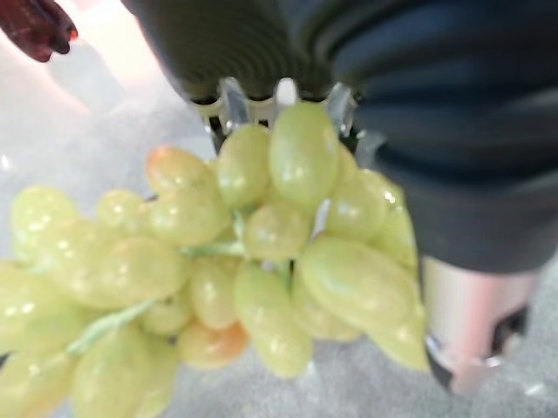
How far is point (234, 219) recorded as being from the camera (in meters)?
0.10

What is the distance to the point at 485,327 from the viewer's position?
0.200 ft

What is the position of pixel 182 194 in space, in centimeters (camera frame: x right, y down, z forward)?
(-3.7, -1.1, 9.8)

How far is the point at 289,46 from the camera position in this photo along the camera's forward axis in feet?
0.26

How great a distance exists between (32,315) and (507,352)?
13.9cm

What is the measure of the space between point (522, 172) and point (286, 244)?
0.192 feet

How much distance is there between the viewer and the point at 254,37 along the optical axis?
76 millimetres

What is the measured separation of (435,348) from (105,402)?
103 millimetres

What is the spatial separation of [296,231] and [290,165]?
2.1 cm

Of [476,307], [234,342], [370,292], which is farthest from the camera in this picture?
[234,342]

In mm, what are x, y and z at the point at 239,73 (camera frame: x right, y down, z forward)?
(-16, -52, 93)

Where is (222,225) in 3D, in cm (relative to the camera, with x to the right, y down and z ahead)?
(-2.3, 0.1, 10.0)

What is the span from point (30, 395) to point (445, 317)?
13.2 centimetres

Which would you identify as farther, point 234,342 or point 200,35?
point 234,342

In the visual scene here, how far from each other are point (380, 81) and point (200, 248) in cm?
8.2

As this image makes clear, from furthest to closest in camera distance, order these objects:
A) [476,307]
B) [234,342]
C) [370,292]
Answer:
[234,342]
[370,292]
[476,307]

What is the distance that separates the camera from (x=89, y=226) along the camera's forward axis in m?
0.10

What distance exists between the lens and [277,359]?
0.09 meters

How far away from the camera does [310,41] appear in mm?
61

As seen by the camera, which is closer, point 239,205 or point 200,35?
point 200,35

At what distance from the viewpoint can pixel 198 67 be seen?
8.8 cm

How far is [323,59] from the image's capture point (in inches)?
2.54

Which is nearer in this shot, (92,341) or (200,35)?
(200,35)
